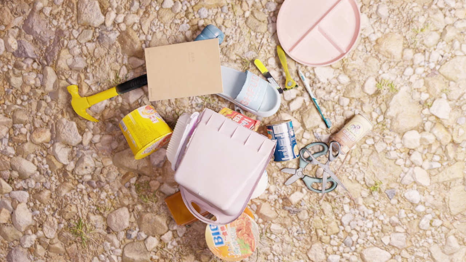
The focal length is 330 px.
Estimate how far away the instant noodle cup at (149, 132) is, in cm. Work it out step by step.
Edge pixels: (129, 146), (167, 124)
Actual size parallel to the image plane ≈ 12.7 cm
Apparent size = √((167 - 129)² + (146 - 124)²) = 44 px
Distance = focal length × actual size / apparent size = 330 × 12.7 / 44 = 95.2 cm
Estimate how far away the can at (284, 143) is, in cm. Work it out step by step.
Edge pixels: (277, 121), (287, 160)
Actual size parallel to the image plane ≈ 11.5 cm
Apparent size = √((287 - 277)² + (160 - 121)²) = 40 px
Distance = focal length × actual size / apparent size = 330 × 11.5 / 40 = 94.9 cm
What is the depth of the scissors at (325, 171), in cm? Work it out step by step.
Edge pixels: (316, 142), (323, 194)
Actual size parallel to the image plane ≈ 14.8 cm
Apparent size = √((323 - 316)² + (194 - 142)²) = 52 px
Distance = focal length × actual size / apparent size = 330 × 14.8 / 52 = 93.9 cm
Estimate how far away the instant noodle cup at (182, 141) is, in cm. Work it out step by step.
Edge pixels: (197, 112), (171, 169)
Actual size parallel to the image plane ≈ 17.9 cm
Apparent size = √((197 - 171)² + (169 - 112)²) = 63 px
Distance = focal length × actual size / apparent size = 330 × 17.9 / 63 = 93.8 cm
